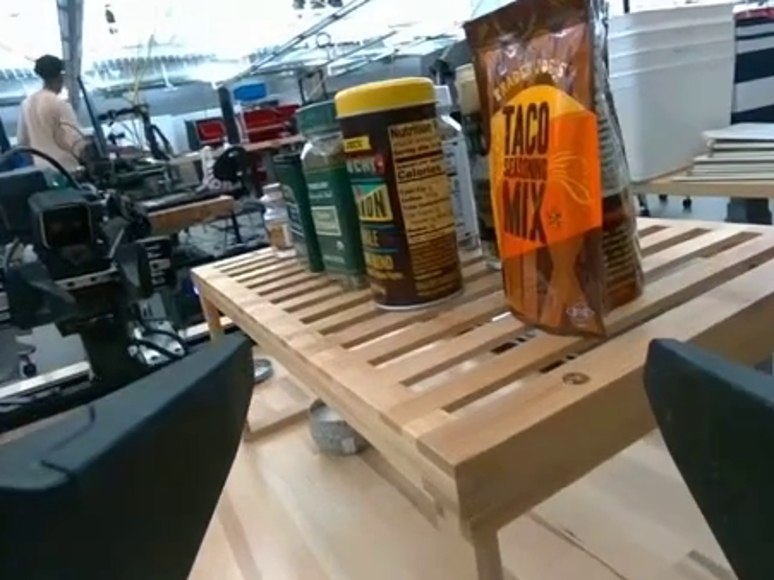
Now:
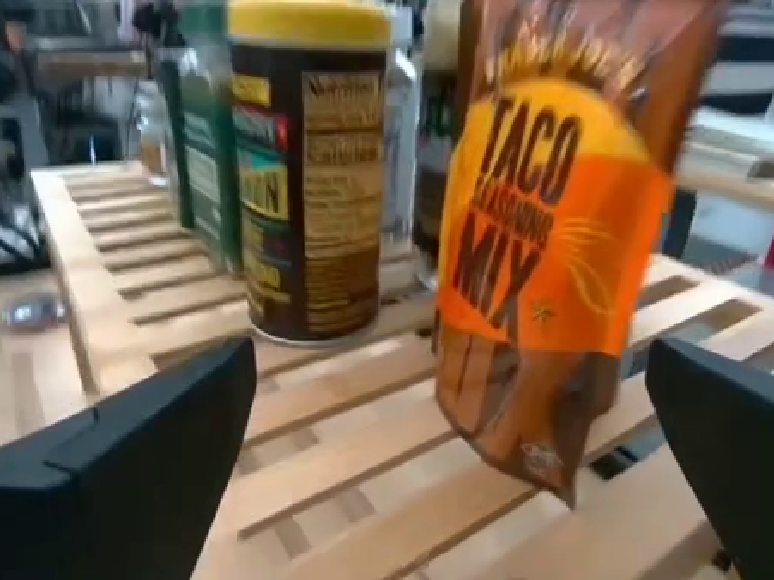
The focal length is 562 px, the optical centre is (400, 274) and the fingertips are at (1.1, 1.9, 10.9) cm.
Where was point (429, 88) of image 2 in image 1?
[468, 126]
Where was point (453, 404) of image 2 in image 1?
[521, 305]
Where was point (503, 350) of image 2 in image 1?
[540, 255]
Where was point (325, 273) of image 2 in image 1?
[422, 253]
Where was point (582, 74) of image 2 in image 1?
[542, 79]
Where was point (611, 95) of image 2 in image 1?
[559, 83]
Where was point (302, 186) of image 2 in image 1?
[398, 196]
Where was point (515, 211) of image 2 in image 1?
[528, 167]
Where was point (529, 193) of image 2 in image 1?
[532, 153]
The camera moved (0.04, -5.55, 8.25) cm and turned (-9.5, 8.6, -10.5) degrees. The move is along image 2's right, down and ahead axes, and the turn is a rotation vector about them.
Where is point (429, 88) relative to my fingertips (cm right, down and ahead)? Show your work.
Match in image 1: (468, 126)
Lens distortion: small
Without the rotation = (468, 126) rotated by (9.5, -8.6, 10.5) degrees = (421, 32)
Disparity in y = 32 - 88 = -56 px
Pixels from centre = 32 - 274 = -242 px
Depth = (focal length * move down - pixels from centre * move ahead) / disparity = (562 * (-5.55) - (-242) * 8.25) / (-56) = (-3119.1 - (-1996.5)) / (-56) = -1122.6 / (-56) = 20.0 cm
Right of the camera = (x - centre x) * depth / focal length = (429 - 400) * 20.0 / 562 = 1.0 cm
Down from the camera = (y - centre y) * depth / focal length = (88 - 274) * 20.0 / 562 = -6.6 cm
From the fingertips = (right, down, depth) - fingertips = (1.0, -6.6, 20.0) - (1.1, 1.9, 10.9) = (-0.1, -8.5, 9.1) cm
If I closed now, would that point be between the fingertips? no
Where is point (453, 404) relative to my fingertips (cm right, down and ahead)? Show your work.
Match in image 1: (521, 305)
Lens distortion: small
Without the rotation = (521, 305) rotated by (9.5, -8.6, 10.5) degrees = (436, 226)
Disparity in y = 226 - 404 = -178 px
Pixels from centre = 226 - 274 = -48 px
Depth = (focal length * move down - pixels from centre * move ahead) / disparity = (562 * (-5.55) - (-48) * 8.25) / (-178) = (-3119.1 - (-396)) / (-178) = -2723.1 / (-178) = 15.3 cm
Right of the camera = (x - centre x) * depth / focal length = (453 - 400) * 15.3 / 562 = 1.4 cm
Down from the camera = (y - centre y) * depth / focal length = (404 - 274) * 15.3 / 562 = 3.5 cm
From the fingertips = (right, down, depth) - fingertips = (1.4, 3.5, 15.3) - (1.1, 1.9, 10.9) = (0.3, 1.6, 4.4) cm
If I closed now, would that point be between the fingertips? no
